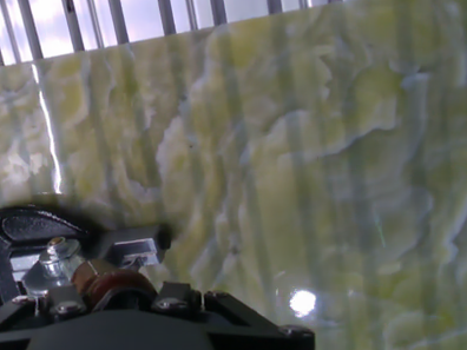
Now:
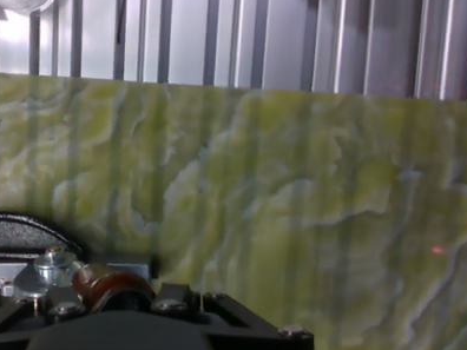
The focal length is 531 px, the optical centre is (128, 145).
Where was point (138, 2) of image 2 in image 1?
out of view
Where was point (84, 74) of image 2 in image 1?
[46, 54]
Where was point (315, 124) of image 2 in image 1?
[294, 47]
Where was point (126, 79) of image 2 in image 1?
[87, 48]
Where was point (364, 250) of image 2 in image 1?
[381, 172]
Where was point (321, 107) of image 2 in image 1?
[297, 28]
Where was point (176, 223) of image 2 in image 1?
[175, 183]
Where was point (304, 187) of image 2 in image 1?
[298, 119]
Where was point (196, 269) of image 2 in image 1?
[207, 224]
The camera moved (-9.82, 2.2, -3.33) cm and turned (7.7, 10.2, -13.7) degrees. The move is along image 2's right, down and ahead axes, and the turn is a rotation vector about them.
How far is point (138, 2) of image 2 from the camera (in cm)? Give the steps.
Same point in image 1: out of view, so can't triangulate
Estimated depth ≈ 46.6 cm
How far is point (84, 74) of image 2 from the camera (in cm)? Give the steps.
Same point in image 1: (46, 54)
Lens distortion: small
With the camera's turn undone = (46, 54) rotated by (-7.7, -10.2, 13.7) degrees = (-35, 95)
Parallax in x = -35 − 84 = -119 px
Pixels from centre = -35 − 128 = -163 px
Depth = (focal length × move right − pixels from centre × move ahead) ÷ parallax = (531 × (-9.82) − (-163) × (-3.33)) ÷ (-119) = (-5214.42 − 542.79) ÷ (-119) = -5757.21 ÷ (-119) = 48.4 cm
